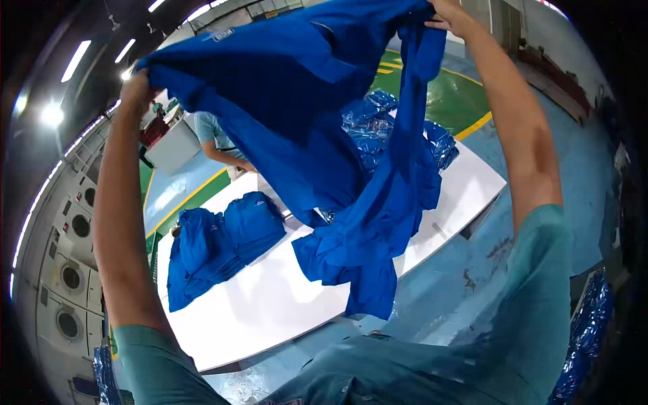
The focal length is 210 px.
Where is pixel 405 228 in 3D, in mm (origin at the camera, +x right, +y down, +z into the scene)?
(295, 30, 680)

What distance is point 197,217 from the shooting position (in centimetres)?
96.7

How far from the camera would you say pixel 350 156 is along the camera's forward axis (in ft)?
2.170

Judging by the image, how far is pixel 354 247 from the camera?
0.789 metres

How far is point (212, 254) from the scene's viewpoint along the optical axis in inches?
35.87

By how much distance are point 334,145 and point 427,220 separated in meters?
0.601

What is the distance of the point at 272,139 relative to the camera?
523 millimetres

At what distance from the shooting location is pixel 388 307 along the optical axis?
2.702 ft

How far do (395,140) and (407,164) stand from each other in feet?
0.280

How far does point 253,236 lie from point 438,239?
2.910 ft

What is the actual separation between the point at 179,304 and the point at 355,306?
1169mm

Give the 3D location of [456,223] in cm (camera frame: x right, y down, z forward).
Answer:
(66.1, 2.0, 85.5)

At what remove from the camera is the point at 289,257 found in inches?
40.02

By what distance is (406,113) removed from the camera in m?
0.420

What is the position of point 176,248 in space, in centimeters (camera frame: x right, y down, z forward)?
(-89.9, 18.1, 104.6)

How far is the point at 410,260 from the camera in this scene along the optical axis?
0.834 metres
